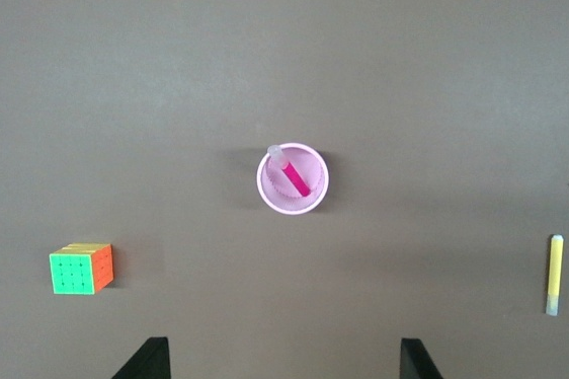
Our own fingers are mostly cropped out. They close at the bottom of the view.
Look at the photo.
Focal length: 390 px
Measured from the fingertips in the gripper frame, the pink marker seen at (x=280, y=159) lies 2.6 centimeters left, 10.1 centimeters up and 33.0 centimeters forward.
